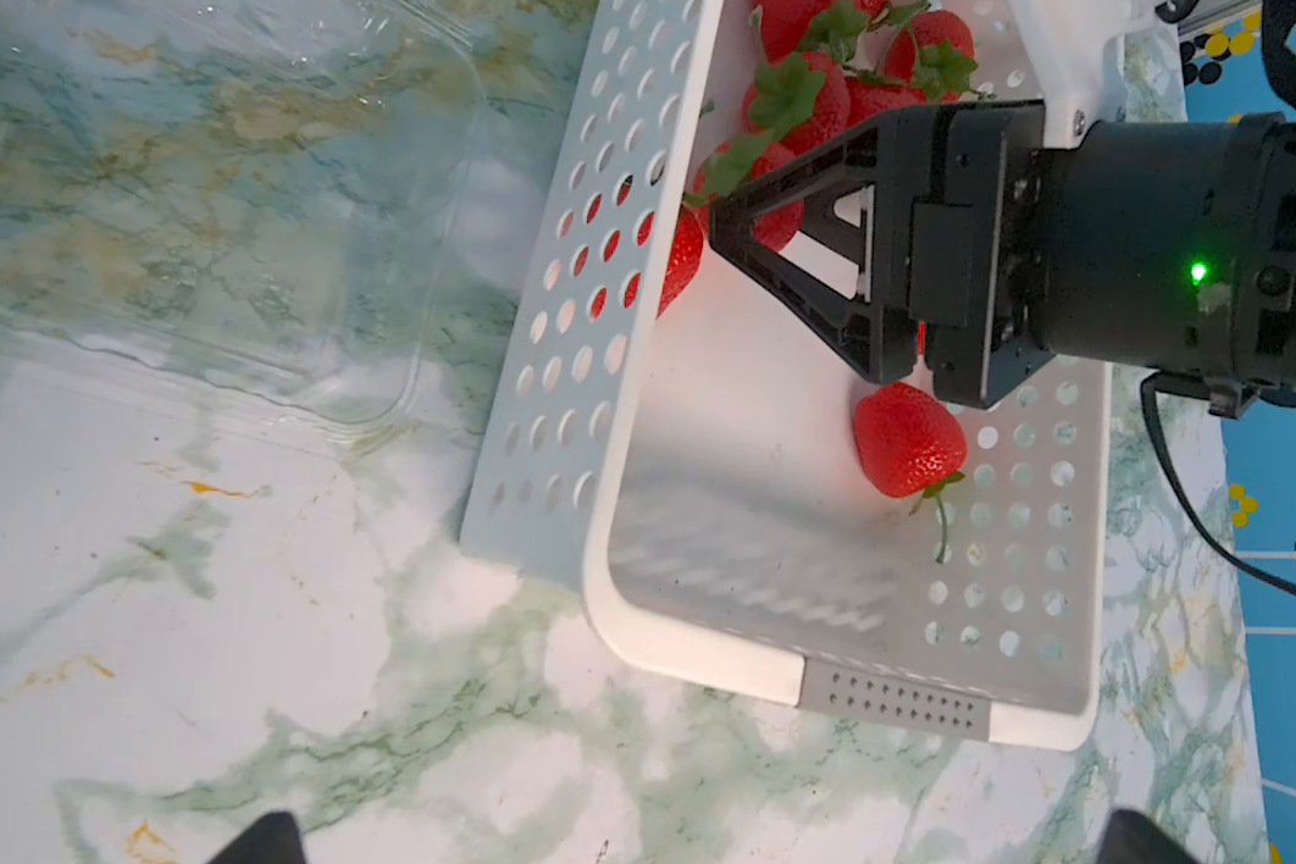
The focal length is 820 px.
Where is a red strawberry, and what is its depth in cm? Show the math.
Position in the image: (812, 16)
Endpoints: (759, 12), (863, 12)
Span in the image = 863 − 759 = 104 px
Physical span ≈ 3.8 cm
Depth = focal length × physical span / span in the image = 820 × 3.8 / 104 = 30.0 cm
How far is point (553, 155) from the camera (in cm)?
25.8
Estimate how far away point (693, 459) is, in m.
0.28
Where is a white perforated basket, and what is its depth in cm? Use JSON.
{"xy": [674, 488], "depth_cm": 27.6}
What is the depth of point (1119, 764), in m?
0.46
